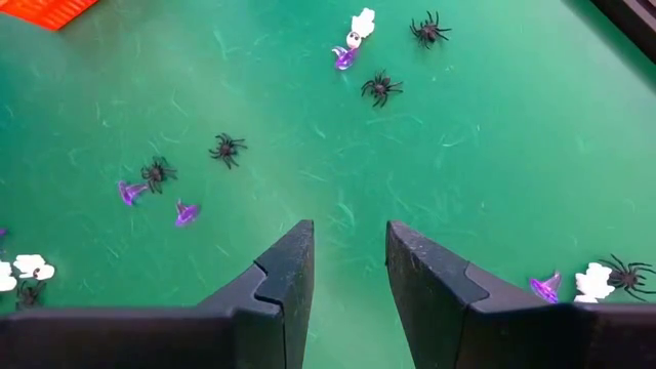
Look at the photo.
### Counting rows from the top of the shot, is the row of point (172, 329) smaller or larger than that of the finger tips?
larger

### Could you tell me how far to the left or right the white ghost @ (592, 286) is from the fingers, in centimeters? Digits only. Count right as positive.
17.5

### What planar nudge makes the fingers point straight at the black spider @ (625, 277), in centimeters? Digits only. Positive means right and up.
(19.8, -8.7)

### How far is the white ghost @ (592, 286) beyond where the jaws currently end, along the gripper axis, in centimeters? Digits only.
9.4

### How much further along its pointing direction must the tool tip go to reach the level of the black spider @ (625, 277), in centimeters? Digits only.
9.7

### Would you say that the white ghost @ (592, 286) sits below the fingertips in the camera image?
yes

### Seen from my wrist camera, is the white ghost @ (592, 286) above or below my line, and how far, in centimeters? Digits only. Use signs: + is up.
-9.2

